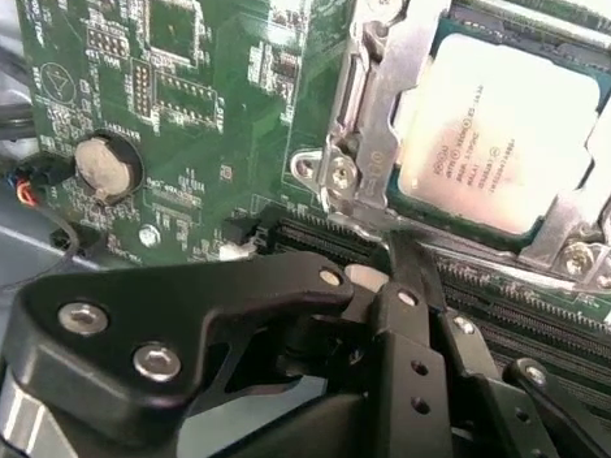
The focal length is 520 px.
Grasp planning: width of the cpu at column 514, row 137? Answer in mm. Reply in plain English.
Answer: In reality, the cpu at column 514, row 137 is 45 millimeters wide.
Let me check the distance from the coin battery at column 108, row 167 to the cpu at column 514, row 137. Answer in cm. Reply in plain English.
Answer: Going straight from the coin battery at column 108, row 167 to the cpu at column 514, row 137 covers 12.9 centimeters.
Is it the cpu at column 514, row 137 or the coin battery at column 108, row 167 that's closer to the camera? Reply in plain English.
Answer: Comparing the cpu at column 514, row 137 and the coin battery at column 108, row 167, the smaller distance from the camera belongs to the cpu.
